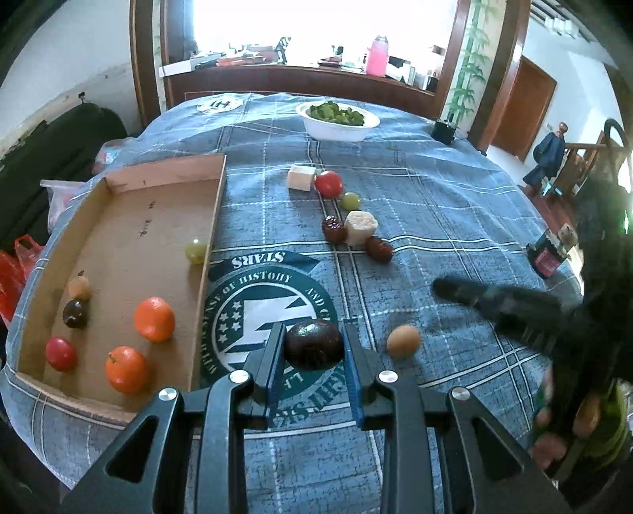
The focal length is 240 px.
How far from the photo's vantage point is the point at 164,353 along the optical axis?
15.2 cm

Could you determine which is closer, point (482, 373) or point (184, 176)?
point (482, 373)

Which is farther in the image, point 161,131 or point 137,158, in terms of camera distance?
point 161,131

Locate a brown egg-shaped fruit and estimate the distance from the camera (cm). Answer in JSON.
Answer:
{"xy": [403, 341], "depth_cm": 16.3}

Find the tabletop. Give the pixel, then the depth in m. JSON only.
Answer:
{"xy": [435, 205], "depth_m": 0.306}

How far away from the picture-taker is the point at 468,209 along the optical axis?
12.24 inches

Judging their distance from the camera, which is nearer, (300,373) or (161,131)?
(300,373)

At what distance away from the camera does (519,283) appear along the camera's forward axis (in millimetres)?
233

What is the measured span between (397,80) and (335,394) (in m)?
0.952

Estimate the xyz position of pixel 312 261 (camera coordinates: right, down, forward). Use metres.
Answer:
(-0.001, -0.006, 0.225)

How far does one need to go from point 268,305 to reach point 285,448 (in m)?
0.111

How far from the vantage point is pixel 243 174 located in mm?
304

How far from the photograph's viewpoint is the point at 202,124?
1.362ft

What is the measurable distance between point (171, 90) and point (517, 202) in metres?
1.387

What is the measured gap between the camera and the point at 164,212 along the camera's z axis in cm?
24.3

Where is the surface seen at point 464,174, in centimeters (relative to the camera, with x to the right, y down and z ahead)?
(29.5, -18.2, 38.8)

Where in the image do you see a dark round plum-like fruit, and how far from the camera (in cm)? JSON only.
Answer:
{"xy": [313, 344], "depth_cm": 10.4}

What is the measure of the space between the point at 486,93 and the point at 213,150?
1.046 m

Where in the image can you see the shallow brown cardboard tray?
(211,221)

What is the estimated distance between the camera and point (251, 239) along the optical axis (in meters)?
0.234

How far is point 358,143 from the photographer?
0.372 metres
